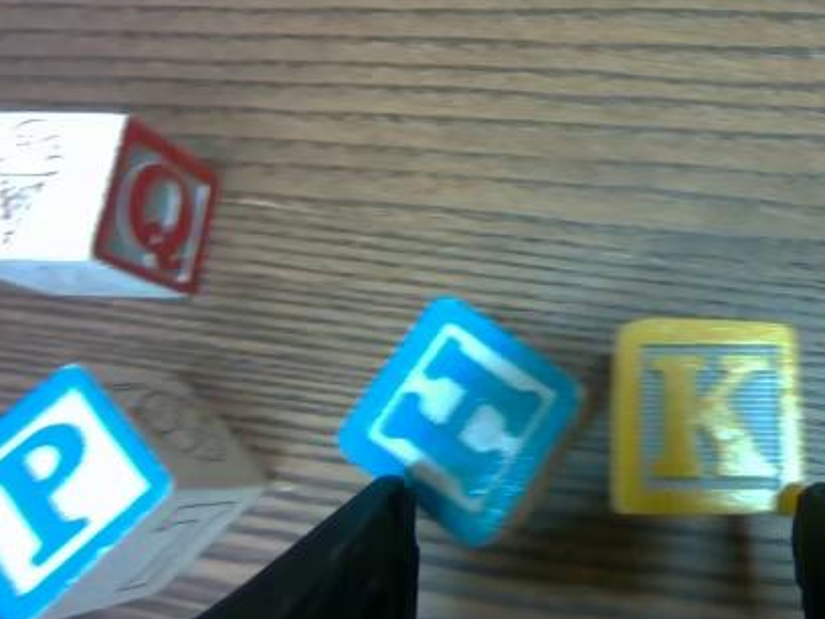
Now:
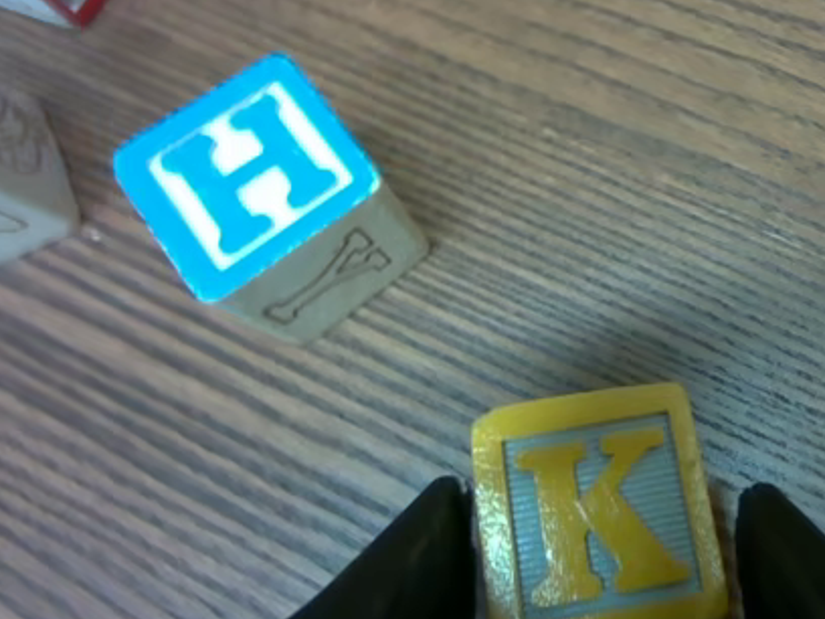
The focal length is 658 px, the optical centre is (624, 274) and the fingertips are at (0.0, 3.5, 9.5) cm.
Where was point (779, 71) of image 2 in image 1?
out of view
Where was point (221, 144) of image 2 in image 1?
[424, 396]
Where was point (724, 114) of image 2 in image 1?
[801, 194]
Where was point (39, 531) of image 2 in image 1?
out of view
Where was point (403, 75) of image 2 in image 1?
[503, 247]
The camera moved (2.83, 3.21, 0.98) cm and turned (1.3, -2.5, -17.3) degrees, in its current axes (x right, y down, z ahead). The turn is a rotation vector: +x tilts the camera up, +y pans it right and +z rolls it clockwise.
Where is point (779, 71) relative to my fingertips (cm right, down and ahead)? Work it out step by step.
In image 1: out of view, so can't triangulate
Depth ≈ 14.0 cm
Right of the camera = (x - centre x) · depth / focal length = (779 - 624) · 14.0 / 658 = 3.3 cm
Down from the camera = (y - centre y) · depth / focal length = (71 - 274) · 14.0 / 658 = -4.3 cm
Offset = (right, down, depth) - fingertips = (3.3, -4.3, 14.0) - (0.0, 3.5, 9.5) = (3.3, -7.8, 4.5) cm
Between the fingers? no
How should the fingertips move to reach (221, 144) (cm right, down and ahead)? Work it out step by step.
In image 1: (424, 396)
Lens distortion: small
With the camera's turn undone = (424, 396) rotated by (-1.3, 2.5, 17.3) degrees = (425, 349)
Parallax in y = 349 - 144 = 205 px
Pixels from centre = 349 - 274 = 75 px
Depth = (focal length · move down - pixels from centre · move ahead) / parallax = (658 · 3.21 - 75 · 0.98) / 205 = (2112.18 - 73.5) / 205 = 2038.68 / 205 = 9.9 cm
Right of the camera = (x - centre x) · depth / focal length = (221 - 624) · 9.9 / 658 = -6.1 cm
Down from the camera = (y - centre y) · depth / focal length = (144 - 274) · 9.9 / 658 = -2.0 cm
Offset = (right, down, depth) - fingertips = (-6.1, -2.0, 9.9) - (0.0, 3.5, 9.5) = (-6.1, -5.5, 0.4) cm
Between the fingers? no
